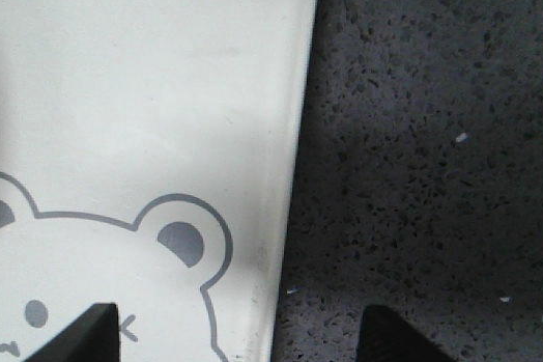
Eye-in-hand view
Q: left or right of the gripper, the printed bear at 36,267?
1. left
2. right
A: 1.
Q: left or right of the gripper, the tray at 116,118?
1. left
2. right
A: 1.
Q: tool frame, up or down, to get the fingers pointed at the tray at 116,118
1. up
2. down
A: 1.
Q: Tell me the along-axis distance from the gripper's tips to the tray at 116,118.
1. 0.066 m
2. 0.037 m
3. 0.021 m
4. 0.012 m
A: 1.
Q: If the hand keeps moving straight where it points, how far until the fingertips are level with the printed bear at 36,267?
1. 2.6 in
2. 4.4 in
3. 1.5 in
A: 1.
